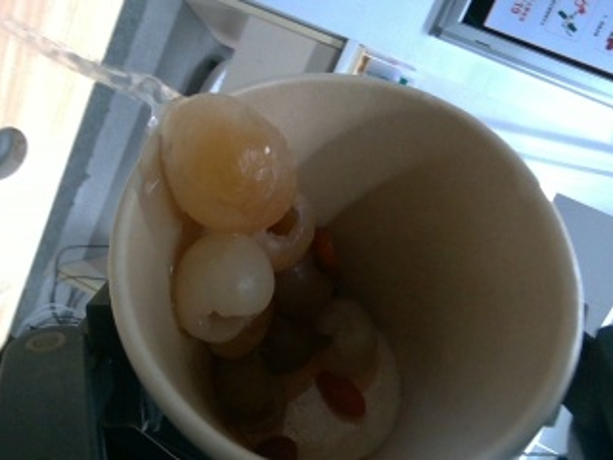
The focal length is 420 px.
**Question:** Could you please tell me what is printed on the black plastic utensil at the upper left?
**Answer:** The plastic utensil at the upper left is clear rather than black, and no print is visible on it.

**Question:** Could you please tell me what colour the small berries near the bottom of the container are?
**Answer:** Reddish orange

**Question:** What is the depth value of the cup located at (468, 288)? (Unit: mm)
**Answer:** about 97 mm

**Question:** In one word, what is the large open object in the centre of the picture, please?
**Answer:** Cup

